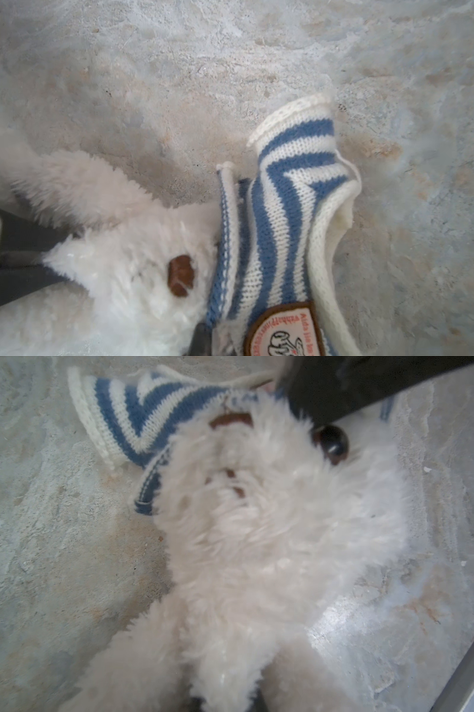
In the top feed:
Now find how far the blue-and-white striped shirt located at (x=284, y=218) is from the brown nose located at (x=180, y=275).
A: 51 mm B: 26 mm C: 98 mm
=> A
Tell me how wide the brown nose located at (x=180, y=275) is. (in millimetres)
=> 11 mm
